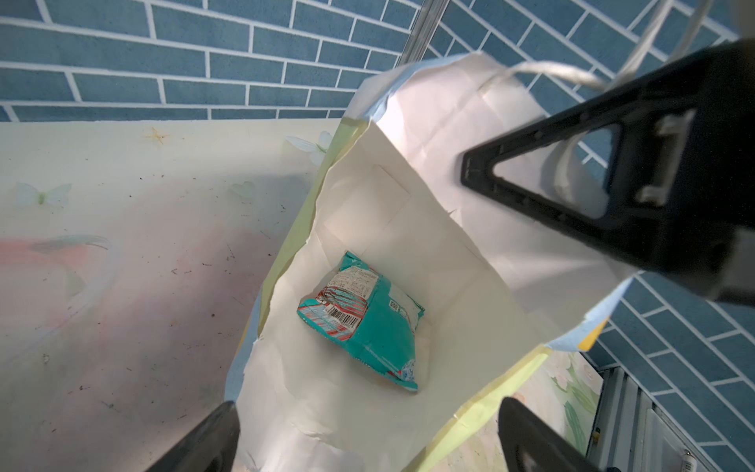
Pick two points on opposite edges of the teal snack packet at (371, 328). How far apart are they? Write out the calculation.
Real size ≈ 9.1 cm
Edges: (351, 357), (400, 290)
Size in the image = √((400 - 351)² + (357 - 290)²) = 83 px
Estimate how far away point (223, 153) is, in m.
0.406
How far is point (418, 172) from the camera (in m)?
0.138
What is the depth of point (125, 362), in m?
0.232
